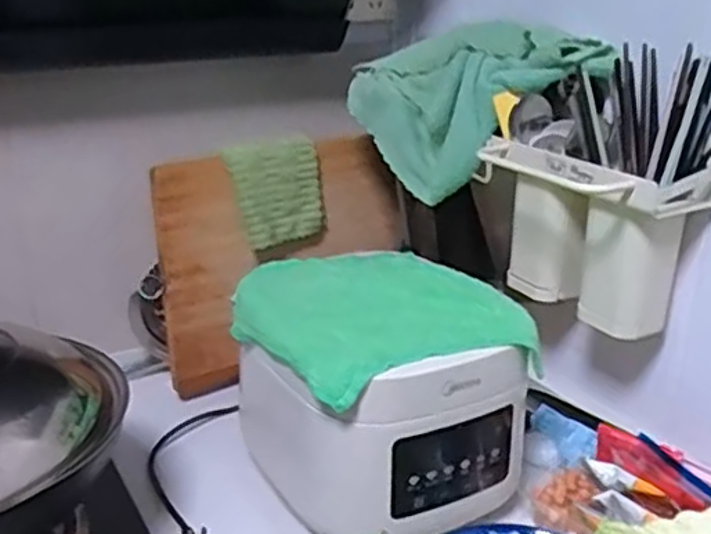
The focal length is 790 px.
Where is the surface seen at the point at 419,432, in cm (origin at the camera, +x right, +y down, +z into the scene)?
(5.3, 13.7, 65.9)

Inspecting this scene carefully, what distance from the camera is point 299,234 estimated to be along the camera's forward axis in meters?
0.962

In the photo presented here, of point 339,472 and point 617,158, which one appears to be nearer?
point 339,472

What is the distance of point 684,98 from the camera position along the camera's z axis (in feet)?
2.370

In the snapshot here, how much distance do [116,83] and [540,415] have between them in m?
0.614

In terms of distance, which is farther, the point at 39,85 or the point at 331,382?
the point at 39,85

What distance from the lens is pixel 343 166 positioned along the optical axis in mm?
1005

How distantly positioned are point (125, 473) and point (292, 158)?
0.402 meters

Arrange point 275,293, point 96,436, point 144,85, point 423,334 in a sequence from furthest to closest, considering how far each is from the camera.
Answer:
point 144,85, point 275,293, point 423,334, point 96,436

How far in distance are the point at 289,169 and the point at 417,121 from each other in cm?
16.0

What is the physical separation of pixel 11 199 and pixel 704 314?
0.783m

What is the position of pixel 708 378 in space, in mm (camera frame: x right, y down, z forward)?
(333, 105, 768)

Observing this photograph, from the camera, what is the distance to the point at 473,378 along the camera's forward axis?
26.24 inches

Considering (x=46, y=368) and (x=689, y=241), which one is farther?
(x=689, y=241)

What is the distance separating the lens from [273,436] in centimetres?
77.2

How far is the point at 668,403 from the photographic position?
80.4 cm

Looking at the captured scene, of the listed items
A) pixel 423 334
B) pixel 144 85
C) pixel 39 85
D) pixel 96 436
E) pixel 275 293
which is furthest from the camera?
pixel 144 85

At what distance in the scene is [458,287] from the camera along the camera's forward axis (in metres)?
0.761

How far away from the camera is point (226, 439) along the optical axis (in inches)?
35.20

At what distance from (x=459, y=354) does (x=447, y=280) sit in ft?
0.427

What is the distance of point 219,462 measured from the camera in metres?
0.865

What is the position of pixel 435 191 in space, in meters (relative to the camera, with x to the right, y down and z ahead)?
(0.084, -0.080, 0.845)

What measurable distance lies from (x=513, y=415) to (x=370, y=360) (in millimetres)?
159
